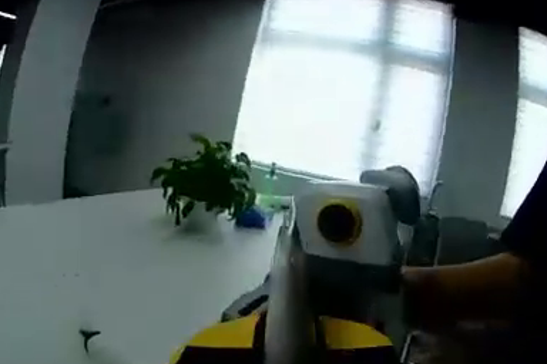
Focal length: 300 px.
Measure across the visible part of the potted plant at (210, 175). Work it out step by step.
Real span: about 35.1 cm
Endpoints: (160, 182), (249, 171)
Apparent span = sqrt((249 - 160)^2 + (182 - 171)^2) = 90 px
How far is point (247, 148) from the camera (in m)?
2.717
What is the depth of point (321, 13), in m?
2.470
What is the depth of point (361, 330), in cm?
9.3
